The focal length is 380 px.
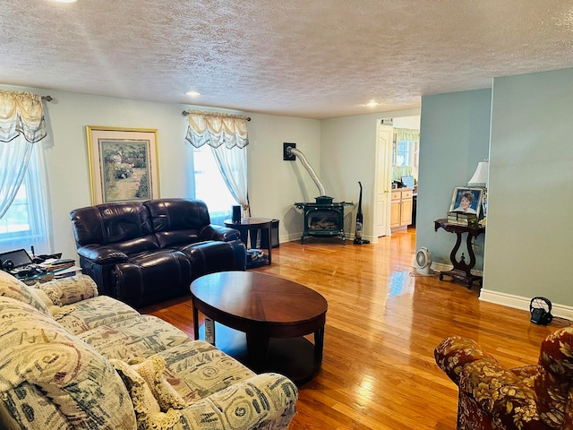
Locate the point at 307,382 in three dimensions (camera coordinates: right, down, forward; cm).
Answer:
(14, 109, 250)

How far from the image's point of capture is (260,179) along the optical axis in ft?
21.4

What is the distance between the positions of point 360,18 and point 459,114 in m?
2.95

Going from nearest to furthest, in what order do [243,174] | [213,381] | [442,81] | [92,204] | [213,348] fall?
[213,381] < [213,348] < [442,81] < [92,204] < [243,174]

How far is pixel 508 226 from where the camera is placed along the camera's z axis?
376 centimetres

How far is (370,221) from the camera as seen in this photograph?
6.93 metres

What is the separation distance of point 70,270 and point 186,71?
2084mm

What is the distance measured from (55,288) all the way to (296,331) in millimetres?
1681

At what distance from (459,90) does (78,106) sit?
4365 mm

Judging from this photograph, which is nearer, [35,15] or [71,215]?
[35,15]

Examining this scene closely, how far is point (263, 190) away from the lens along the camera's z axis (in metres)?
6.58

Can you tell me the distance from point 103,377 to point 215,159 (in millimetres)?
4874

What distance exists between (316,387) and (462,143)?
3.47m

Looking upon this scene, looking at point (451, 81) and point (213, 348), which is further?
point (451, 81)

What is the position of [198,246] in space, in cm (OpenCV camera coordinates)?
(-99, 36, 428)

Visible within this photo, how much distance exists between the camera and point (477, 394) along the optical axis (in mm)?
1502

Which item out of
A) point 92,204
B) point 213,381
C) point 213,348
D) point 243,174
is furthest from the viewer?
point 243,174

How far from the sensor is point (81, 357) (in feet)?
3.37

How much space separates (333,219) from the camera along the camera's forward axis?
22.6 feet

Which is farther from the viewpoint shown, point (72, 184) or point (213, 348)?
point (72, 184)

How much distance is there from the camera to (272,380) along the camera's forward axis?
4.83 ft

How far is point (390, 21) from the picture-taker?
216cm

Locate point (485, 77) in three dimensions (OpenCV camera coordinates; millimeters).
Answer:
(1914, -1321, 3680)
